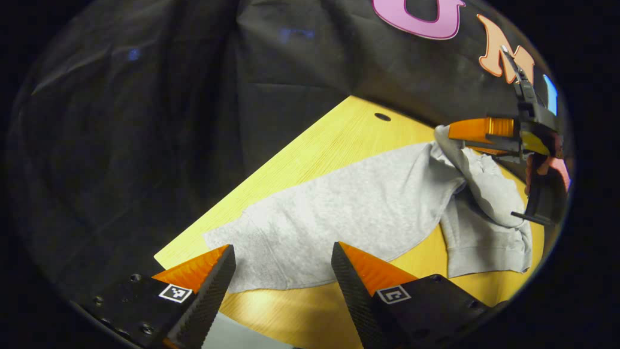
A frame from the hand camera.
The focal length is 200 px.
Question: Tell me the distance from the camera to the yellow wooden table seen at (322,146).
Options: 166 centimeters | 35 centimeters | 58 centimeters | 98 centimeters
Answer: 35 centimeters

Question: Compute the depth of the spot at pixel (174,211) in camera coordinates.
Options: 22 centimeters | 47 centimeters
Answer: 47 centimeters

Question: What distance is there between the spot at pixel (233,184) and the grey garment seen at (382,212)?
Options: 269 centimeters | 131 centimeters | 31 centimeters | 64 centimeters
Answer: 64 centimeters

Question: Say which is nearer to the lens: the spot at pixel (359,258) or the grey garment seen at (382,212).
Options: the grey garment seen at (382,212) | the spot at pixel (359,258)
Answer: the spot at pixel (359,258)

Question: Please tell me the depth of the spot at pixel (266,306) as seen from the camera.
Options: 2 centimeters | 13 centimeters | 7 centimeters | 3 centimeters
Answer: 13 centimeters

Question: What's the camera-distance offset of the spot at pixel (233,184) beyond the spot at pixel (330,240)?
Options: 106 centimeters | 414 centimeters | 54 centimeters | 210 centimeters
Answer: 54 centimeters

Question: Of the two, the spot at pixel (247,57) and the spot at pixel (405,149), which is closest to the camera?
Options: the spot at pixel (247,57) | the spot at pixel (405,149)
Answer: the spot at pixel (405,149)

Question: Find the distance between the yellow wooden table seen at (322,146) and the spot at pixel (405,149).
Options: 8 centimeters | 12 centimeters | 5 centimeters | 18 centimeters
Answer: 18 centimeters

